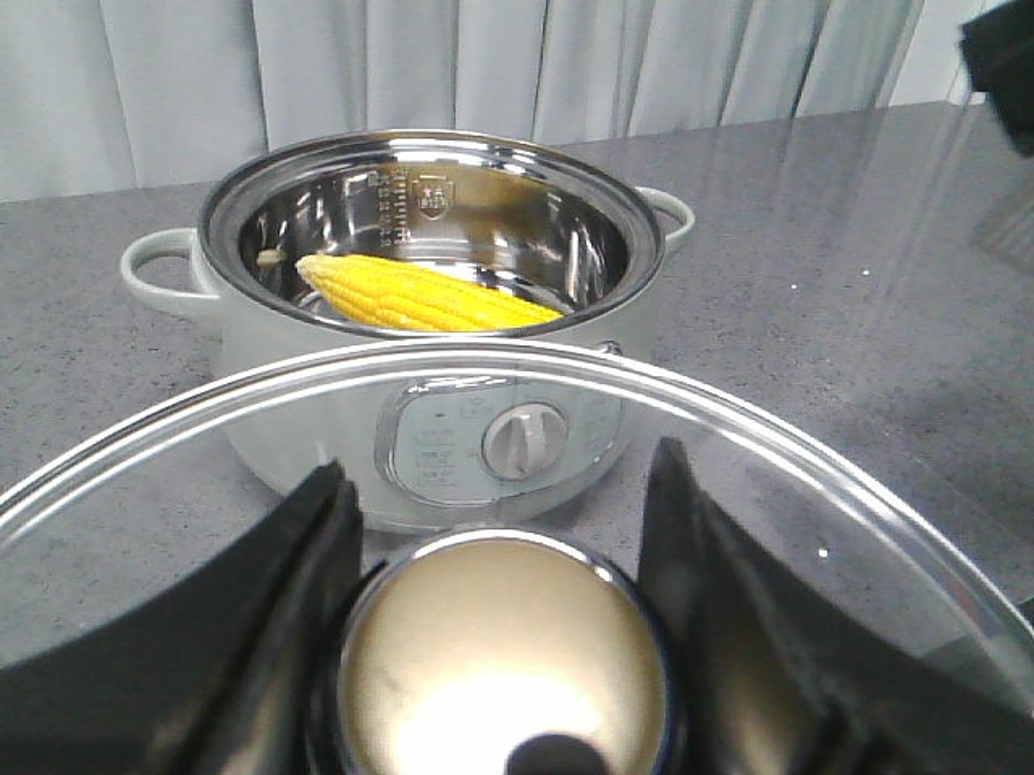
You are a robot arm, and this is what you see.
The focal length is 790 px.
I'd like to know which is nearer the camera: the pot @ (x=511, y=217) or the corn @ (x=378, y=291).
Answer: the corn
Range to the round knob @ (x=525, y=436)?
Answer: approximately 343 mm
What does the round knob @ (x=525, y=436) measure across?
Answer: approximately 39 mm
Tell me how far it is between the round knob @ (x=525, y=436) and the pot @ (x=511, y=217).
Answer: approximately 207 mm
